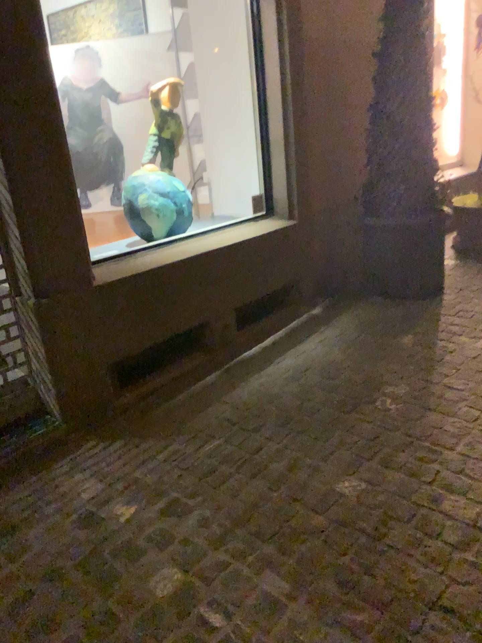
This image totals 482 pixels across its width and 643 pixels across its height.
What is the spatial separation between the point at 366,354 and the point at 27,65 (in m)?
2.02

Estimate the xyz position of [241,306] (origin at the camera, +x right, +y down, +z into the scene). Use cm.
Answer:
(1, -5, 330)

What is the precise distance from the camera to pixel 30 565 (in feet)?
5.53

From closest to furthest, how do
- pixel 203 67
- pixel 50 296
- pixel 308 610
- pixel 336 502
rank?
pixel 308 610 < pixel 336 502 < pixel 50 296 < pixel 203 67

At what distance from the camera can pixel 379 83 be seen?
126 inches

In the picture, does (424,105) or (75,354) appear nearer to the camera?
(75,354)

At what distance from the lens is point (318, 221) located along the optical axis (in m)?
3.64

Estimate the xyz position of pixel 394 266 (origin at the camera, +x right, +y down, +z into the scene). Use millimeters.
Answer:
(982, -307, 3350)

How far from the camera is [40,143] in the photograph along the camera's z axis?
2.03 meters

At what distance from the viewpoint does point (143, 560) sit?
1664 millimetres

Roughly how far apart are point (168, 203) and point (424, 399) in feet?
5.62

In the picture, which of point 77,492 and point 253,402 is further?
point 253,402

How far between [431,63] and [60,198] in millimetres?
2354

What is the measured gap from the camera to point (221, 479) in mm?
1981

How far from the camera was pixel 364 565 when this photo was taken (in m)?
1.57

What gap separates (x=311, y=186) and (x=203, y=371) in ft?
5.18

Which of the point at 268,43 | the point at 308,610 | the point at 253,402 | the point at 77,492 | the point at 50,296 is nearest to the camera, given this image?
the point at 308,610

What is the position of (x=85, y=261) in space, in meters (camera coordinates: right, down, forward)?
(-0.68, -0.23, 2.30)

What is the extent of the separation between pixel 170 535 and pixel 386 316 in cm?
197

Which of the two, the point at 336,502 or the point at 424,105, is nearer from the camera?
the point at 336,502

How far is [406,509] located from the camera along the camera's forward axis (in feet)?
5.75

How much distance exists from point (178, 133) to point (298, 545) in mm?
2381

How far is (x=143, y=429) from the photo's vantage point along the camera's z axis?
7.73ft
